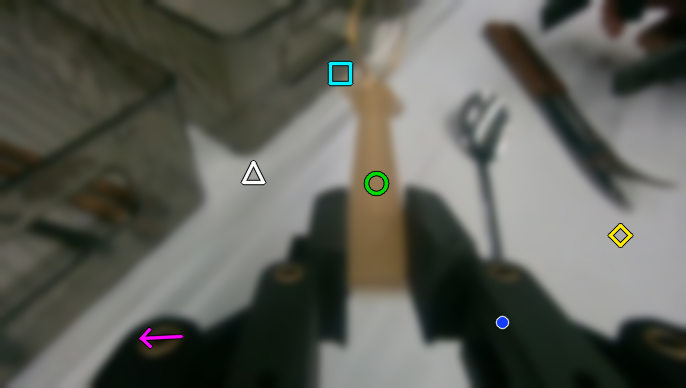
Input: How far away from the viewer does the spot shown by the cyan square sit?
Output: About 25.5 centimeters
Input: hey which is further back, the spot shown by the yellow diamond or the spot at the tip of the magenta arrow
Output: The spot shown by the yellow diamond
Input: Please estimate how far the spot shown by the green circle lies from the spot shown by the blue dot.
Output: About 5.6 centimeters
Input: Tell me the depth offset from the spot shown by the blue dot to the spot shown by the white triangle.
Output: About 14.7 centimeters
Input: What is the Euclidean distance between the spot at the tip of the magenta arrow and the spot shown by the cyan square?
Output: About 22.9 centimeters
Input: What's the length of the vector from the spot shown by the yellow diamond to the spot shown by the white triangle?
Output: About 22.6 centimeters
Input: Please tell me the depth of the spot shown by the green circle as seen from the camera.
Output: About 10.6 centimeters
